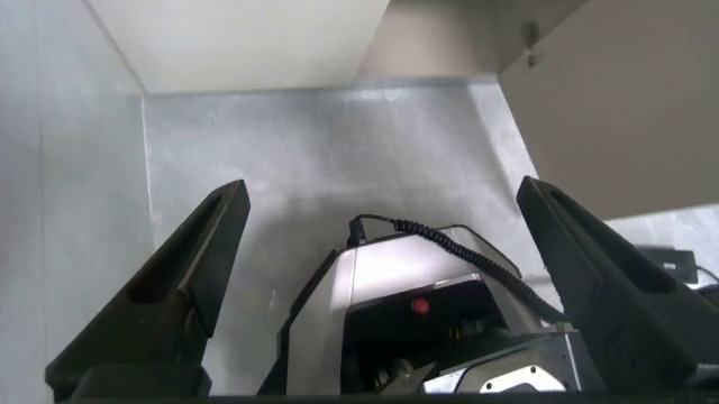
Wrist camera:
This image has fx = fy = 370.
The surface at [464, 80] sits 90.9 centimetres from the camera.
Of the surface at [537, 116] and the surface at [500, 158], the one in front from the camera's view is the surface at [537, 116].
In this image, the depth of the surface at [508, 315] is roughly 67.7 centimetres.
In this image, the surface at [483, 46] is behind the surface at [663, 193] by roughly 26.7 centimetres.
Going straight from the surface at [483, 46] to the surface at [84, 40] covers 82.6 centimetres.
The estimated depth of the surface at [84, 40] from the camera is 48.6 centimetres.
